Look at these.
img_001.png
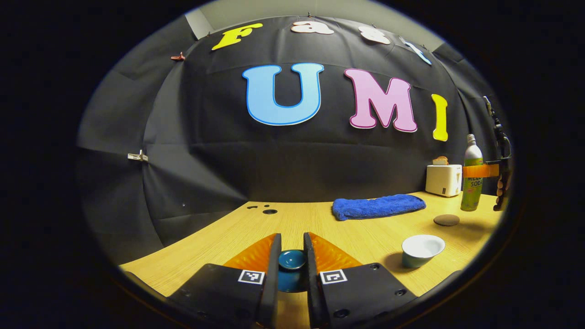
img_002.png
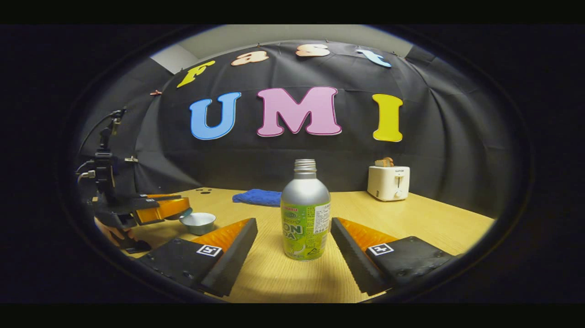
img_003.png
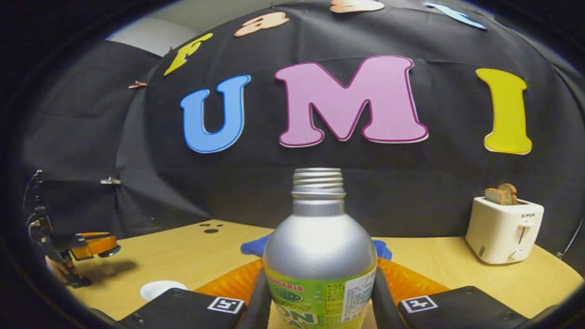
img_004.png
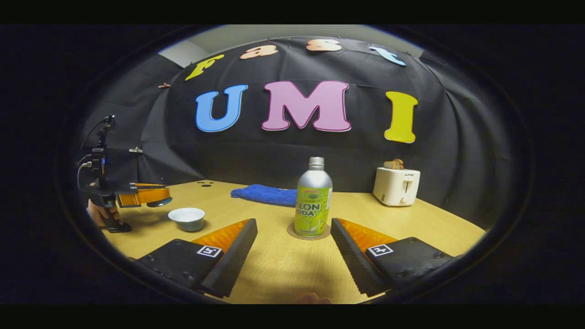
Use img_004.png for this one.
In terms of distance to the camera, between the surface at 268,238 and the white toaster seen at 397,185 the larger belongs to the white toaster seen at 397,185.
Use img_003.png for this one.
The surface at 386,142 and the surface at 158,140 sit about 79.9 centimetres from each other.
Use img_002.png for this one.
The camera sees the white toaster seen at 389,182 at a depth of 47.5 centimetres.
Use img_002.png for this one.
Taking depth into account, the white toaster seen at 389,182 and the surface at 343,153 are 25.7 centimetres apart.
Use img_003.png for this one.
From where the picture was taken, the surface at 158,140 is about 67.8 centimetres away.
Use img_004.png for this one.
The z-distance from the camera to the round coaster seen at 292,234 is 28.6 centimetres.
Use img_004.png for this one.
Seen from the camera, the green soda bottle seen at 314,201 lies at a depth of 26.0 centimetres.
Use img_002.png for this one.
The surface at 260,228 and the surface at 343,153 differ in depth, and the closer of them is the surface at 260,228.
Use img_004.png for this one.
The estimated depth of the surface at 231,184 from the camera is 70.5 centimetres.
